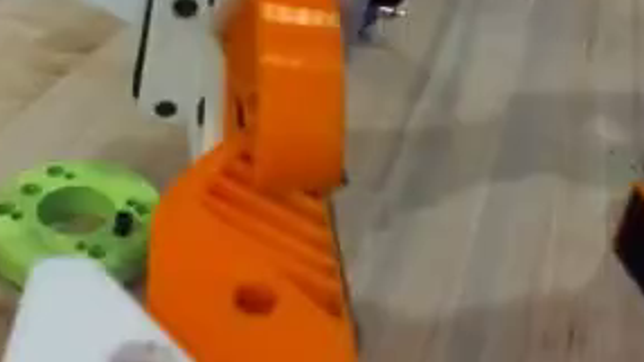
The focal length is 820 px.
distance from camera to point (181, 201)? [mm] Answer: ~170 millimeters.
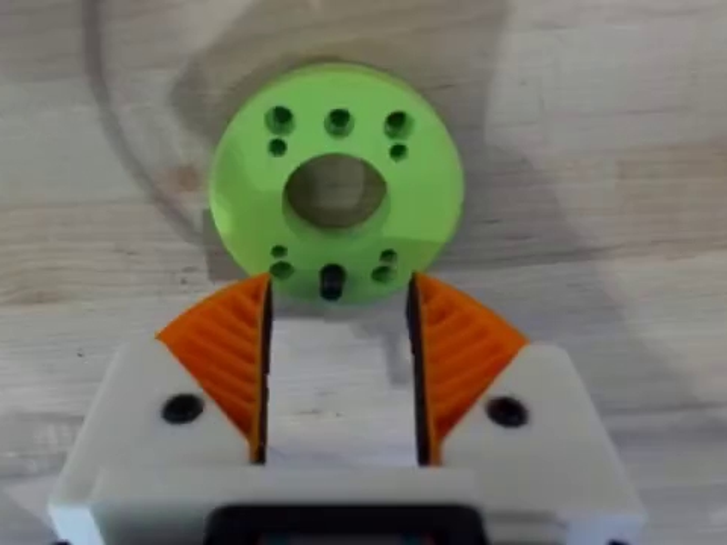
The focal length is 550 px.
distance from camera to point (99, 239)? [mm] Answer: ~220 millimeters.
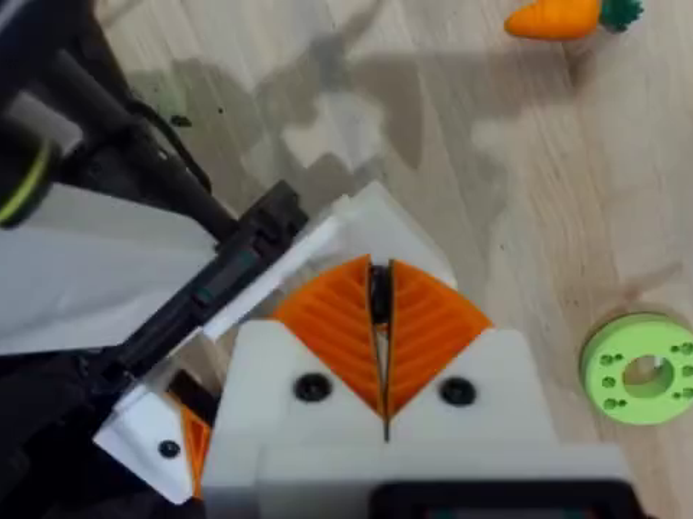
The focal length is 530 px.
distance from camera to the green disc at (643, 371)? [mm] Answer: ~404 millimeters.
